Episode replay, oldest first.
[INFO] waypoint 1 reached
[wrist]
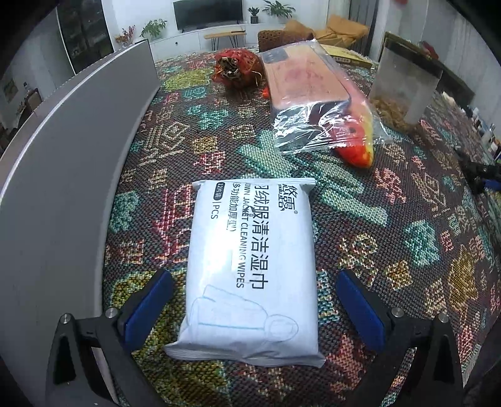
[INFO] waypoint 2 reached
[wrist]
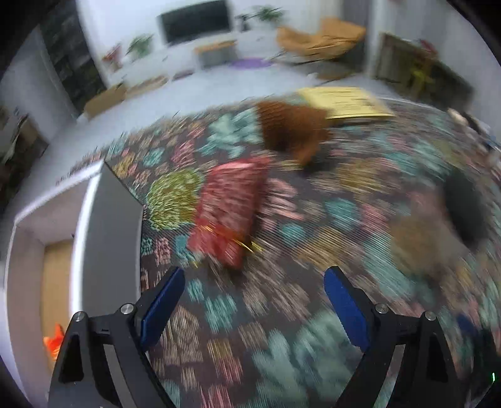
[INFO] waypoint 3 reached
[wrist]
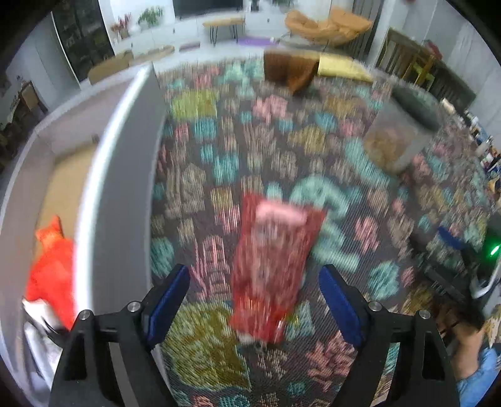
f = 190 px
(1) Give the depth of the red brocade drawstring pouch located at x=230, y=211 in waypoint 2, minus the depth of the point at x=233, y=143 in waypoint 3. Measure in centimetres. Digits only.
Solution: -7.5
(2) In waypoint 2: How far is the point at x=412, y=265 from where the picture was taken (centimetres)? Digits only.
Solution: 18.9
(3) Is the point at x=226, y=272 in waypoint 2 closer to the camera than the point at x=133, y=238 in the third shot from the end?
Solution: No
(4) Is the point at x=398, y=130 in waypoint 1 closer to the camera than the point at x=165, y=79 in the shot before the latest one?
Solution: Yes
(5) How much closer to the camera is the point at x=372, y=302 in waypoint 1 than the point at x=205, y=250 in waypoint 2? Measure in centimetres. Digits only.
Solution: 11.2
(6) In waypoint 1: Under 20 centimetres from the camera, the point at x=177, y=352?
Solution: Yes
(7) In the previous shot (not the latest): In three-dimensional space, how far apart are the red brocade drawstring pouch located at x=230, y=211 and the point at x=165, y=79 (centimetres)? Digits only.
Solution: 235.8
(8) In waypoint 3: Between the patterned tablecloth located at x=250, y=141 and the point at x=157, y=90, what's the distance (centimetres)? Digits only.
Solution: 17.0
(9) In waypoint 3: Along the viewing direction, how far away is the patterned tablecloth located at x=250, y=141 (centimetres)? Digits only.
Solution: 26.7
